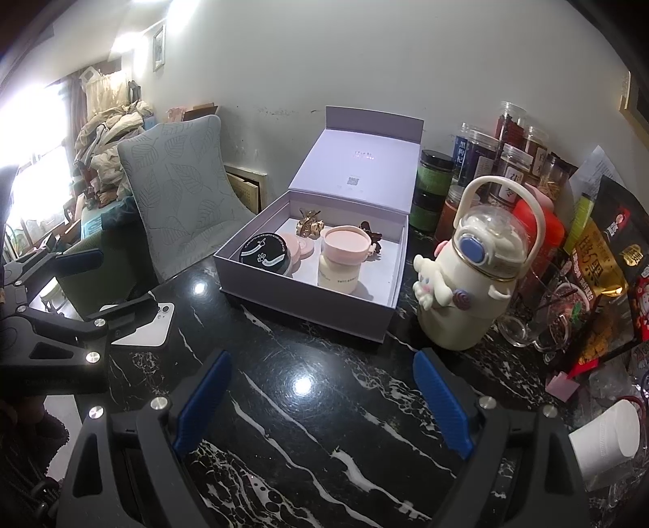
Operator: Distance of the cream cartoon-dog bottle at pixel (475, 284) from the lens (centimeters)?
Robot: 19.9
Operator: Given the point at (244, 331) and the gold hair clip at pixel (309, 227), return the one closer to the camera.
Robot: point at (244, 331)
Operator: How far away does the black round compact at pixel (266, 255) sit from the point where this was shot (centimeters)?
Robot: 31.0
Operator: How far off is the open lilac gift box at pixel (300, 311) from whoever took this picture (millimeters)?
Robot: 291
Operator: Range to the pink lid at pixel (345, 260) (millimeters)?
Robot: 285
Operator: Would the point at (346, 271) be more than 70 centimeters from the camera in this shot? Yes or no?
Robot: no
